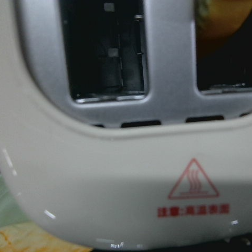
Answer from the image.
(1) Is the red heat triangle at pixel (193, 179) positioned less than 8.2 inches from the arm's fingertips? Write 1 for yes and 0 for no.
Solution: 1
